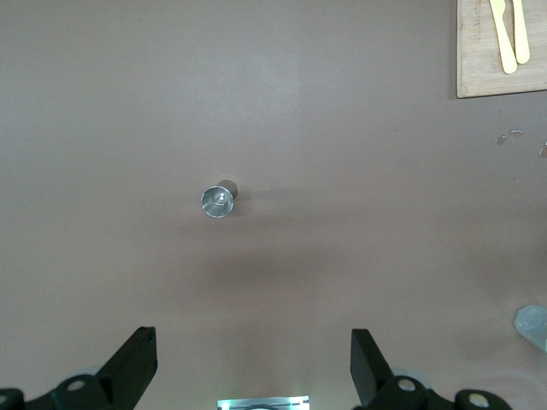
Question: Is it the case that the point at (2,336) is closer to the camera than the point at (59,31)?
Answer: No.

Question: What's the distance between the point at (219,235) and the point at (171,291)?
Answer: Around 15cm.

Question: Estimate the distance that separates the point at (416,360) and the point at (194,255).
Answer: Around 52cm.

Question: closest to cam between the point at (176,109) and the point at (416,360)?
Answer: The point at (176,109).

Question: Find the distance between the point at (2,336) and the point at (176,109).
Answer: Around 57cm.

